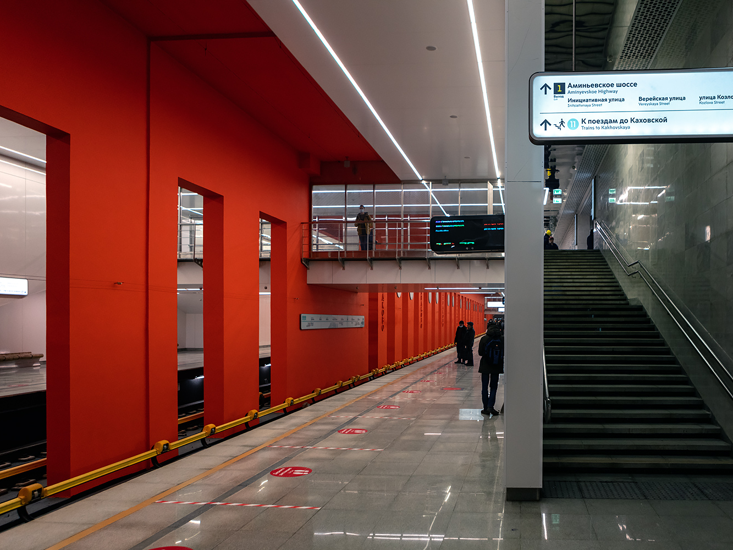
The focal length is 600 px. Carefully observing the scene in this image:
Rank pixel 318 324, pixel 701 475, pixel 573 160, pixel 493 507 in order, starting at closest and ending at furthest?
pixel 493 507 → pixel 701 475 → pixel 318 324 → pixel 573 160

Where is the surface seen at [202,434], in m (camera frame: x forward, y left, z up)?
(8.47, 2.32, -2.25)

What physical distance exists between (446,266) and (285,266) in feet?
12.1

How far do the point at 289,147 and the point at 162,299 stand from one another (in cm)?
620

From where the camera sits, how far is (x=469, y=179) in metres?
14.8

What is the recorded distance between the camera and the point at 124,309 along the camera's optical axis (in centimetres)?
712

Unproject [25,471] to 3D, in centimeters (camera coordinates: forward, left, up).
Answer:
(719, 410, -236)

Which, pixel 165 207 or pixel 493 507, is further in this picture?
pixel 165 207

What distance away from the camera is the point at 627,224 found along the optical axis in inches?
474

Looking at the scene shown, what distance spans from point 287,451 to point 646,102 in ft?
18.9

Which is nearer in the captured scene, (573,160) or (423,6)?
(423,6)

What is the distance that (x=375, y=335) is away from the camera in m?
20.0

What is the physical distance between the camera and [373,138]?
36.4 feet

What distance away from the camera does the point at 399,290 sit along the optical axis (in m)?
16.9

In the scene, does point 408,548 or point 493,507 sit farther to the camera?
point 493,507

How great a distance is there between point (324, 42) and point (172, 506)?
528cm

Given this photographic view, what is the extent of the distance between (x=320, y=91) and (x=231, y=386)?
511 centimetres

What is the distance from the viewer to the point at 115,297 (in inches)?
274

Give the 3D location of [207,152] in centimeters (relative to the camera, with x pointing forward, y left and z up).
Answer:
(923, 245, 189)

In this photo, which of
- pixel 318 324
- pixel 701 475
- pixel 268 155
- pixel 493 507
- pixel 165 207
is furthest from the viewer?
pixel 318 324

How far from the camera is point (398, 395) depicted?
1346 cm

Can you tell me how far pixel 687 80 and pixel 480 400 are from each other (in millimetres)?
9186

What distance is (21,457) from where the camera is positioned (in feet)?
30.0
